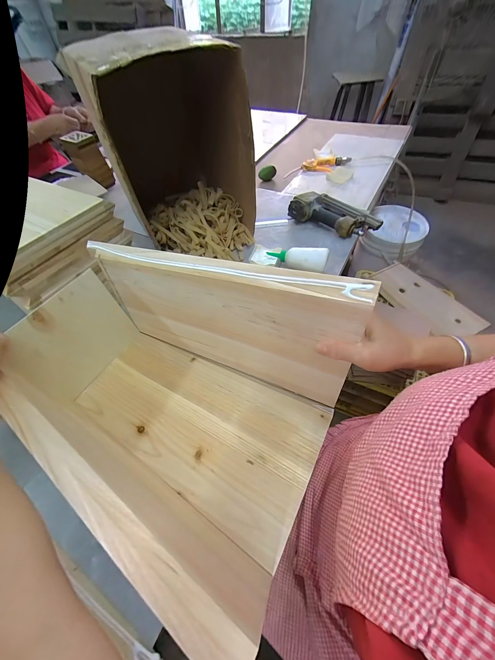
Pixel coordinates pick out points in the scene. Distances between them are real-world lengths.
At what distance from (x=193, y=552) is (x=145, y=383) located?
0.270 metres

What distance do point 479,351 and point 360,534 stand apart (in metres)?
0.276

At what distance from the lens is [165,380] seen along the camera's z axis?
0.472 metres

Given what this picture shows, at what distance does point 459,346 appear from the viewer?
30.6 cm

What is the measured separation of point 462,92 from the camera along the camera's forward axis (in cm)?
145.5

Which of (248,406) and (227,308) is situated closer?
(227,308)

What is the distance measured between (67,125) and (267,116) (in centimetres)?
92.5

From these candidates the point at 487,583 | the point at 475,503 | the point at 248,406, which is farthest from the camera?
the point at 248,406

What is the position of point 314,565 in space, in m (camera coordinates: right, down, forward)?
(0.094, 0.333, 0.352)

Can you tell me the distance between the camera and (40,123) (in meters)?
0.933

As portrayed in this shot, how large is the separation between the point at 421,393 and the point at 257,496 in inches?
10.51

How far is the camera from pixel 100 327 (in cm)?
45.9

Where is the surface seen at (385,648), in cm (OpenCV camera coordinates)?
(6.4, 14.7, 11.5)

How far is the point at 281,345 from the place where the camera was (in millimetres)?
365

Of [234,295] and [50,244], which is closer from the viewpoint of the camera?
[234,295]

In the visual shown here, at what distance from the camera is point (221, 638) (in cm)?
13.5

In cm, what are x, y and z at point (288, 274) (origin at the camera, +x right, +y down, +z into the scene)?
(4.9, -6.5, 29.3)

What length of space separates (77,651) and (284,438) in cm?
32.0

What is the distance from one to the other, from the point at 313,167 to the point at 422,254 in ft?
3.521

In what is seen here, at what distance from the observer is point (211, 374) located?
471 millimetres

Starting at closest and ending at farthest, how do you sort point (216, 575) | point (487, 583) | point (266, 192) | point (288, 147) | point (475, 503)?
1. point (487, 583)
2. point (475, 503)
3. point (216, 575)
4. point (266, 192)
5. point (288, 147)

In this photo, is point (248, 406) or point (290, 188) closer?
point (248, 406)

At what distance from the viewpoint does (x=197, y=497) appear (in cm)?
35.9
